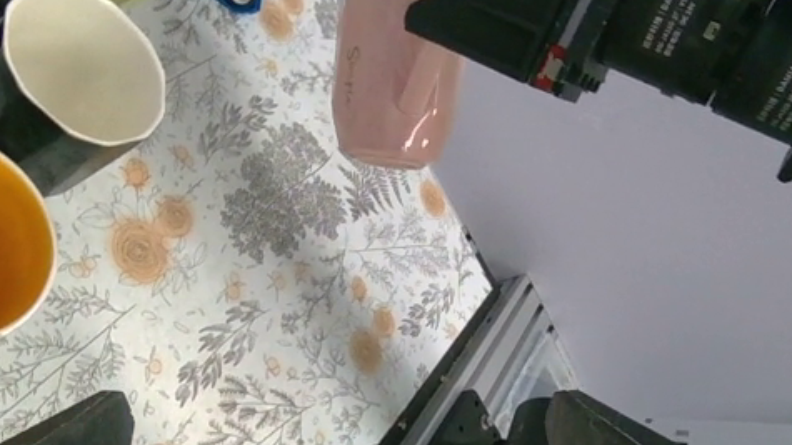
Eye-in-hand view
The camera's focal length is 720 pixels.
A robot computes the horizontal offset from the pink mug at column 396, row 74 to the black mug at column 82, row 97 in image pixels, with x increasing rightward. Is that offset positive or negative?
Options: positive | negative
negative
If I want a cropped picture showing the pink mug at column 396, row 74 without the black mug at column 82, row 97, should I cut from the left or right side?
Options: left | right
left
